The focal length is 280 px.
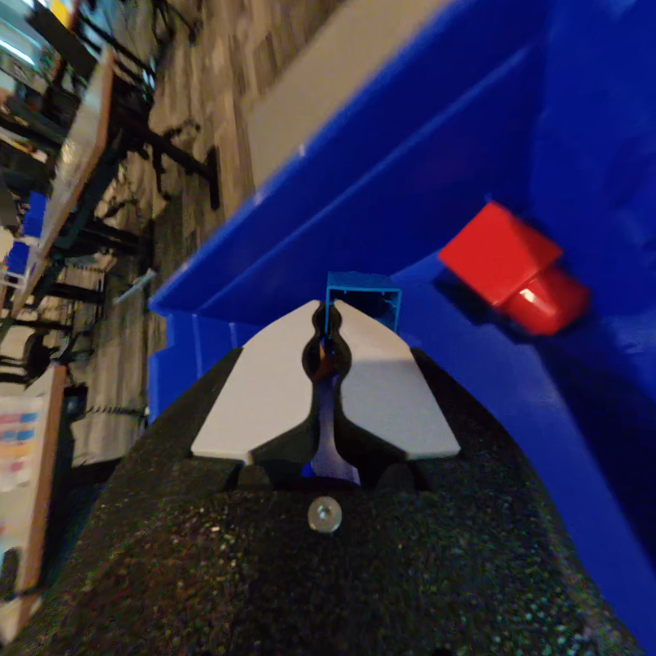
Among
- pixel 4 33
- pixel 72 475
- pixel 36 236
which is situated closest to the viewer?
pixel 72 475

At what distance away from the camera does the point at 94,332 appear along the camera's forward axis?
3.216 meters

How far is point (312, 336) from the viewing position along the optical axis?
0.102 meters

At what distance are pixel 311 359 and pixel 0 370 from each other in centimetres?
460.8

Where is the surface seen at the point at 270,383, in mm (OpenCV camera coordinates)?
(-17, 17, 82)

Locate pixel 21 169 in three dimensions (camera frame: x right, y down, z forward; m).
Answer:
(-3.082, -1.590, 2.763)

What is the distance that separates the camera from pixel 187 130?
2493 mm

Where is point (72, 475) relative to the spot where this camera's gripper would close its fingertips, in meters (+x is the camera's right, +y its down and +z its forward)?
(-0.904, 0.530, 0.829)

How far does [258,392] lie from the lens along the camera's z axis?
0.260 ft

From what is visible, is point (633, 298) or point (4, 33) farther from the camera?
point (4, 33)

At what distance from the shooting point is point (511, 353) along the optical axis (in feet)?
0.456

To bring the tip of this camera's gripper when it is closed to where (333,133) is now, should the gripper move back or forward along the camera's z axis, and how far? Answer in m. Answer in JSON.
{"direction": "back", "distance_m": 0.049}

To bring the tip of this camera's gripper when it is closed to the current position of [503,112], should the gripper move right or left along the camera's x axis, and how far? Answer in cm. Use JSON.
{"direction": "right", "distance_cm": 6.2}

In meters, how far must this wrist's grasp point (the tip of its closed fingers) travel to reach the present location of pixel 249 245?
0.050

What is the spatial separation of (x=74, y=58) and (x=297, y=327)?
3.089 meters

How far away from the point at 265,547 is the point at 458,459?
4.5cm

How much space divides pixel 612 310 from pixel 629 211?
0.157 feet

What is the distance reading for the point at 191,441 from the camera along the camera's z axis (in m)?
0.066

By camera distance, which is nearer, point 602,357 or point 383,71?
point 383,71

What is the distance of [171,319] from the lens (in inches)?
6.74

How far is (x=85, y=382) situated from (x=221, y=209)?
2760 mm

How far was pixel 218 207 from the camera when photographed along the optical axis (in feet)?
6.393

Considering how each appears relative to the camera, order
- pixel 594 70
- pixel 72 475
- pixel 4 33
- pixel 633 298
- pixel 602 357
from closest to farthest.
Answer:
pixel 594 70 → pixel 633 298 → pixel 602 357 → pixel 72 475 → pixel 4 33

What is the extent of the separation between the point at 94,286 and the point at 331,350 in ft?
14.649

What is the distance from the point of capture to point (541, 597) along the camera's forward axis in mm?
41

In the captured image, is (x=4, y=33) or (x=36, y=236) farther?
(x=4, y=33)

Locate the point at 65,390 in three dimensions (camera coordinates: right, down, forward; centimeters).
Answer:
(-101.4, 24.2, 106.1)
